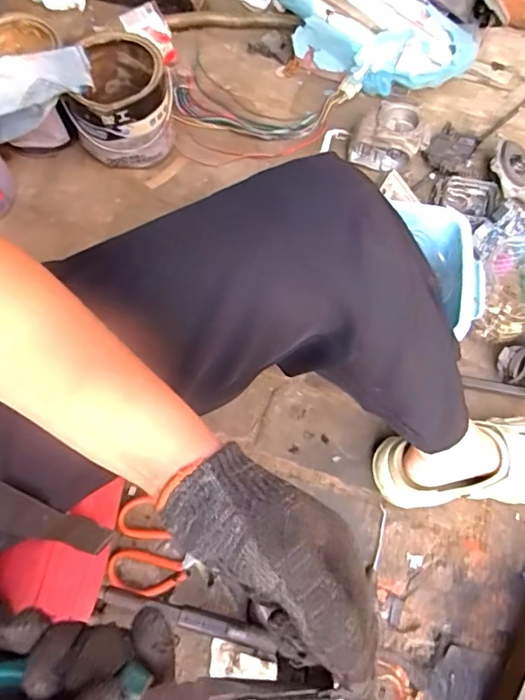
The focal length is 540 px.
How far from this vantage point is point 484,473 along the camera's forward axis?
2.107 ft

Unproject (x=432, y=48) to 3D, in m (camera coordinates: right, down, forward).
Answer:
(0.295, -0.523, 0.908)

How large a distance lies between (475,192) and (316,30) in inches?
16.13

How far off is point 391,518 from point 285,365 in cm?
34.9

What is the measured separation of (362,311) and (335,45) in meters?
0.75

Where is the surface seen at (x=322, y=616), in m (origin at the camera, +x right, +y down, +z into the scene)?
(0.027, 0.116, 0.239)

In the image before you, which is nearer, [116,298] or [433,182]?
[116,298]

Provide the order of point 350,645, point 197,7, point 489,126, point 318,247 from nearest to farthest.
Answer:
point 350,645 < point 318,247 < point 489,126 < point 197,7

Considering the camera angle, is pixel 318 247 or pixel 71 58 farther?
pixel 71 58

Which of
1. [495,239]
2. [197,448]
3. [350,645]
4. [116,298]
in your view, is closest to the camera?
[350,645]

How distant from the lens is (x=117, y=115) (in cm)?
82.9

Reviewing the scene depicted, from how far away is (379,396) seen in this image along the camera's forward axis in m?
0.52

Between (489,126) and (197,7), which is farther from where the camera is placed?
(197,7)

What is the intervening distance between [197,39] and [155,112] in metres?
0.30

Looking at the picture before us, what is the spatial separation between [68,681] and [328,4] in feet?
3.40

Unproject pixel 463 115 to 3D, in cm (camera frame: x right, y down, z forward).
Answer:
(36.6, -42.7, 95.3)

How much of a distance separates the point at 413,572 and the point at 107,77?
93.3 centimetres

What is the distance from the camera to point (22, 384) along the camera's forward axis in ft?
1.01

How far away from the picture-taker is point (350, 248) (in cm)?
36.4

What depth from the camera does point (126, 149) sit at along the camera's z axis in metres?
0.90

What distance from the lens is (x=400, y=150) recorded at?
2.938 feet

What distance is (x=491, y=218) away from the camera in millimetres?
831

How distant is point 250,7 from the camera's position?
110.3 centimetres
